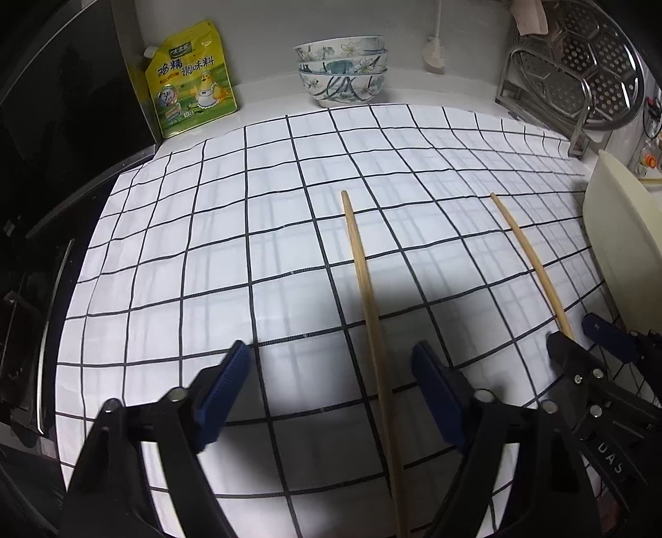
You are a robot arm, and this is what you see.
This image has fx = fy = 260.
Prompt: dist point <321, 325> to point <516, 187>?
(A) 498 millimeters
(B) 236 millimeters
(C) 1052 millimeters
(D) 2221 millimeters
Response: B

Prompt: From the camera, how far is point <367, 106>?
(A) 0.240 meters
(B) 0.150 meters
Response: A

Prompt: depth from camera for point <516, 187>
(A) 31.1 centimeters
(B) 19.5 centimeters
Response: B

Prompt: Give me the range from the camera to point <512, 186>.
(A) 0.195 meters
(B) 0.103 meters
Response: A

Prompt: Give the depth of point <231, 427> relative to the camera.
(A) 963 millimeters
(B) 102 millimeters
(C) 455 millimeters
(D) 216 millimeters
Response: B

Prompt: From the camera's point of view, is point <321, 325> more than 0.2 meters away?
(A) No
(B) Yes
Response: A

